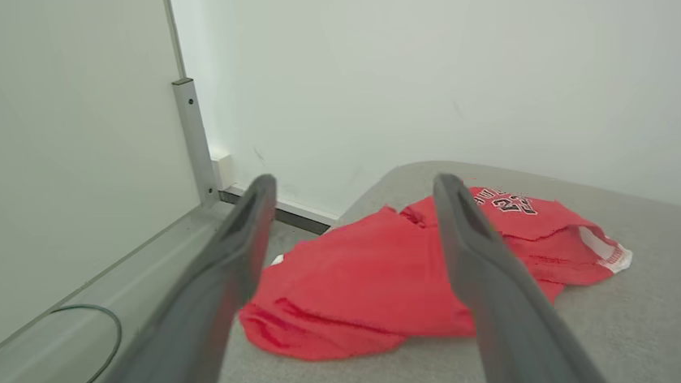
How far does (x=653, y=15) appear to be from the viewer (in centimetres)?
47.1

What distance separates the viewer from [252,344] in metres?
0.30

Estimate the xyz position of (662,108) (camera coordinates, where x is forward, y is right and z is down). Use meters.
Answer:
(0.506, 0.435, -0.112)

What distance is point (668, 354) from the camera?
0.25m

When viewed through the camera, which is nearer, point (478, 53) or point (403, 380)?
point (403, 380)

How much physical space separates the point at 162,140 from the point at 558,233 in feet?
2.54

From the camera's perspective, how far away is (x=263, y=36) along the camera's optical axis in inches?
30.86

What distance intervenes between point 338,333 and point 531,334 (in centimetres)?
22.4

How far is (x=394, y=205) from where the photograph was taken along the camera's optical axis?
17.94 inches

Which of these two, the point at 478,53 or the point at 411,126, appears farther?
the point at 411,126

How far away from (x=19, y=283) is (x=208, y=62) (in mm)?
558

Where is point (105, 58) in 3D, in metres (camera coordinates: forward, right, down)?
(0.687, -0.417, -0.238)

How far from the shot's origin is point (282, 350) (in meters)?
0.29

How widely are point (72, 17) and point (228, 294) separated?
75.1 cm

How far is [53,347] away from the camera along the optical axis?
2.457ft

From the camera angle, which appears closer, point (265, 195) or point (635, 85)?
point (265, 195)

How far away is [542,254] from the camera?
0.975ft

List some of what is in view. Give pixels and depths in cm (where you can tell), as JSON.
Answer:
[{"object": "garment", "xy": [395, 273], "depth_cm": 30.4}, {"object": "black cable", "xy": [119, 335]}]
